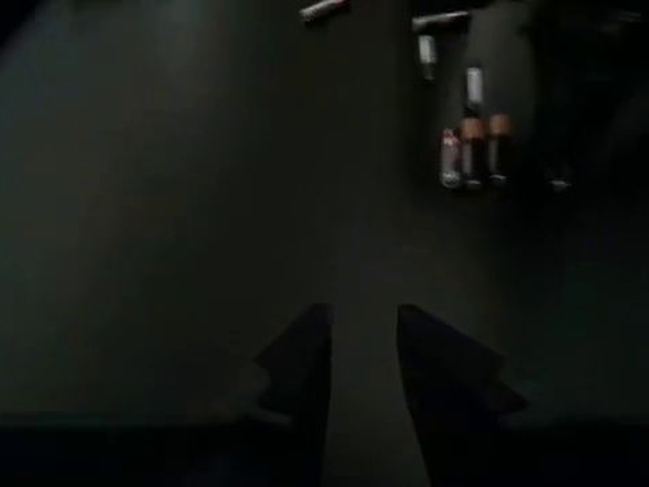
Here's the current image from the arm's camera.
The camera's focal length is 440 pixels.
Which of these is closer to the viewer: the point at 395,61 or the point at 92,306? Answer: The point at 92,306.
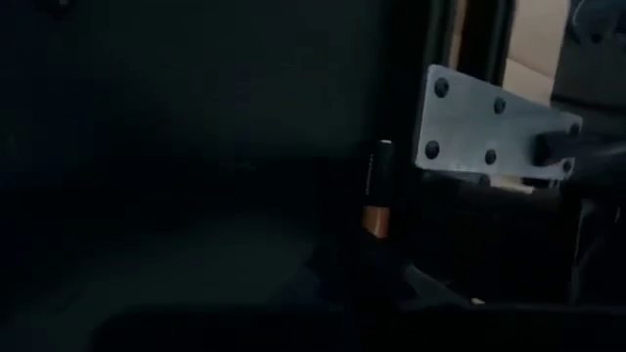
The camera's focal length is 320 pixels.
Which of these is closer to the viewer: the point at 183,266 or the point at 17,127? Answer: The point at 17,127.
